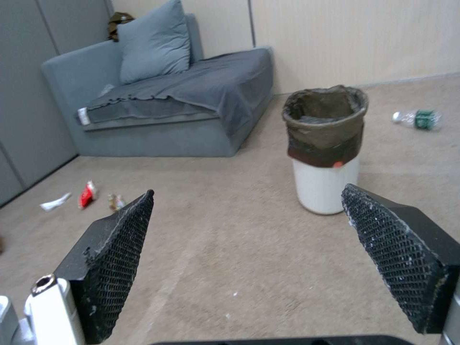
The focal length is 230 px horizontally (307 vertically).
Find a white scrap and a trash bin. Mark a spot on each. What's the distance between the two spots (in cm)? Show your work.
White scrap: pixel (55, 201), depth ~ 118.5 cm
Trash bin: pixel (326, 148), depth ~ 64.1 cm
Difference across the image ~ 116.8 cm
Depth difference = 118.5 - 64.1 = 54.4 cm
Total distance = sqrt(difference across the image**2 + depth difference**2) = sqrt(116.8**2 + 54.4**2) = 128.8 cm
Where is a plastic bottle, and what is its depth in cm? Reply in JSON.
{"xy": [416, 119], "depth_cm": 95.3}
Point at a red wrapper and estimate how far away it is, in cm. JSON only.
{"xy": [88, 194], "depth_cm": 109.5}
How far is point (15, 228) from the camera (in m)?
1.088
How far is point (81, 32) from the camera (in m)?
1.741
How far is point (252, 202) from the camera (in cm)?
87.9
